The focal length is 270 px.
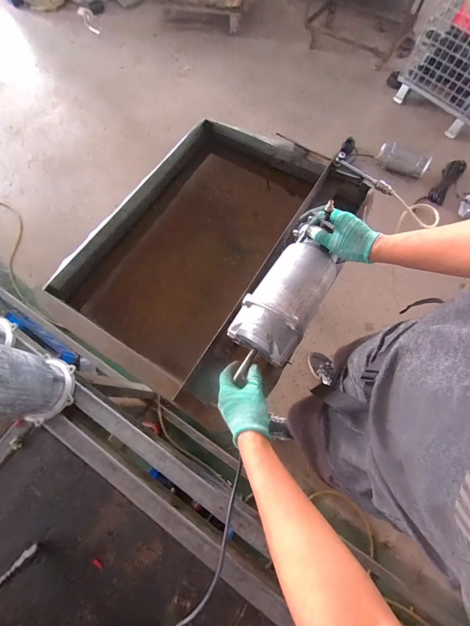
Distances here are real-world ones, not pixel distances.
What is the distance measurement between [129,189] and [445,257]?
221.1cm

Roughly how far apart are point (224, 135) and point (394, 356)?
2.776 feet

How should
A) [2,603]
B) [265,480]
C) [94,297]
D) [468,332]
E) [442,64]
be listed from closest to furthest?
[468,332] < [265,480] < [2,603] < [94,297] < [442,64]

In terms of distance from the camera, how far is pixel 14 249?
1.73 meters

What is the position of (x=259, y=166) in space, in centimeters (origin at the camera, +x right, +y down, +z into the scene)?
(8.1, -48.6, 89.4)

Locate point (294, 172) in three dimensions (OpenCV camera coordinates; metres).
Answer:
(0.187, -0.441, 0.846)

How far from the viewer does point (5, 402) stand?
1.380 feet

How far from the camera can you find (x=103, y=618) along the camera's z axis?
0.45 meters

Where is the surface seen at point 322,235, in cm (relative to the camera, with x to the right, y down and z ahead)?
(16.4, -14.6, 50.7)

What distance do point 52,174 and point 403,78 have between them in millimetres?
2571

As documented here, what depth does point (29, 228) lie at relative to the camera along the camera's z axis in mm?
1770

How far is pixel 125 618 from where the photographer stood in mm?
444

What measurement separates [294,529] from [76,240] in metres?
2.16

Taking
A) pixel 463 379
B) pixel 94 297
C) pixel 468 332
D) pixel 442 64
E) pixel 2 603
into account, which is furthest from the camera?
pixel 442 64

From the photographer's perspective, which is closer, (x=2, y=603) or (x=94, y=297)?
(x=2, y=603)

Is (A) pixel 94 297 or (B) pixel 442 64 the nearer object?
(A) pixel 94 297

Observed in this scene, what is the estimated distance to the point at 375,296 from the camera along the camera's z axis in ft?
4.79

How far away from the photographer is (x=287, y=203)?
0.91 metres

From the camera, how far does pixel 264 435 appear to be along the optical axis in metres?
0.41

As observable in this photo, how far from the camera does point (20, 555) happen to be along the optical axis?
0.47 m

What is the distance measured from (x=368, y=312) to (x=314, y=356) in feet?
1.33

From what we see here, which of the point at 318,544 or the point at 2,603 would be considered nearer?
the point at 318,544

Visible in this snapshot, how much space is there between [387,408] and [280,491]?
0.564ft
